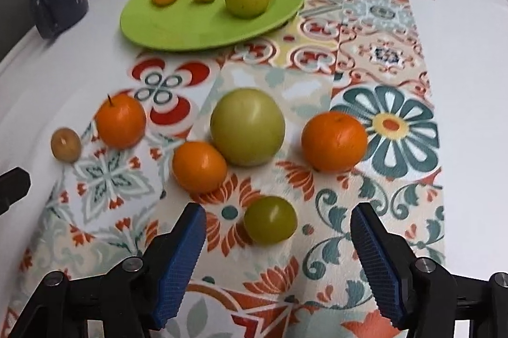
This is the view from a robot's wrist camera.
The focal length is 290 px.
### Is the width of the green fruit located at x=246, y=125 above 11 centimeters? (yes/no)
no

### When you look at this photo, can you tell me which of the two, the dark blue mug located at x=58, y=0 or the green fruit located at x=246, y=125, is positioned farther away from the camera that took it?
the dark blue mug

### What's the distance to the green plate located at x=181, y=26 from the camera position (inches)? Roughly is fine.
11 inches

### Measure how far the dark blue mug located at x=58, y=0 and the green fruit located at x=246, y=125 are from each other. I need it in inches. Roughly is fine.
14 inches

